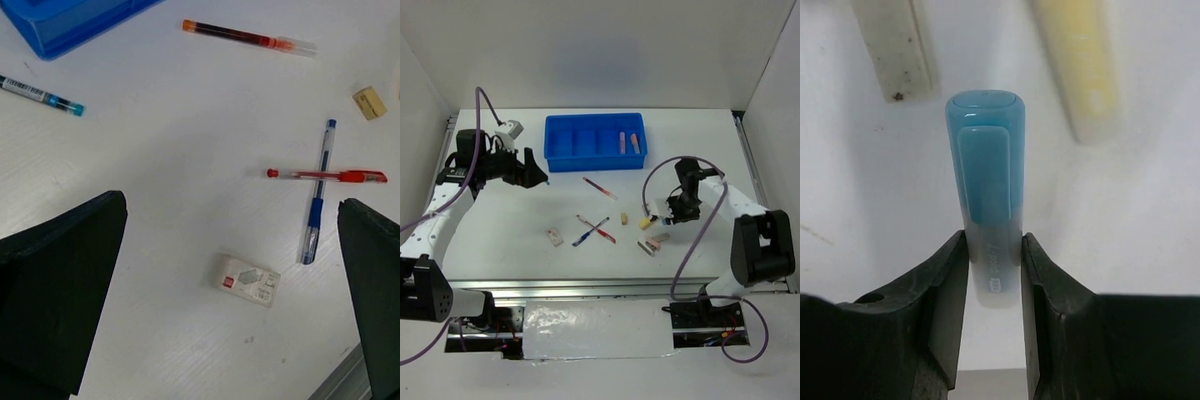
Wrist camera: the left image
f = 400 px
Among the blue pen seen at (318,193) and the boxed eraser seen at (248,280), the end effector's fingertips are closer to the boxed eraser.
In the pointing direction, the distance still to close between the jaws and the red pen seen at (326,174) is 162 millimetres.
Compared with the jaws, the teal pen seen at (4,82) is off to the left.
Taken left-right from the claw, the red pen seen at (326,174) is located 86 millimetres to the right.
